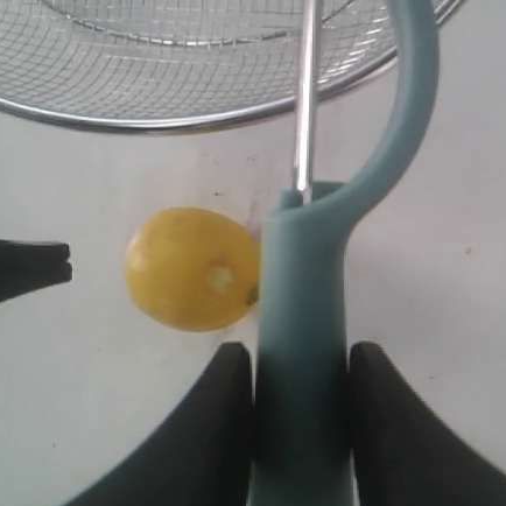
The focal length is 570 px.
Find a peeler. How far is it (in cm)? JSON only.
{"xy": [303, 292], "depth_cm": 10.8}
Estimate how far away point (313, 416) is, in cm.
10.3
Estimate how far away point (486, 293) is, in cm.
25.8
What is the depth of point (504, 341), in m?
0.26
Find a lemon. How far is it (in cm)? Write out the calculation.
Location: (192, 269)
Edges: (186, 329), (198, 208)
Size in pixels = √((198 - 186)² + (329 - 208)²) = 122 px
True size ≈ 5.6 cm
Depth = focal length · true size / size in pixels = 570 · 5.6 / 122 = 26.2 cm
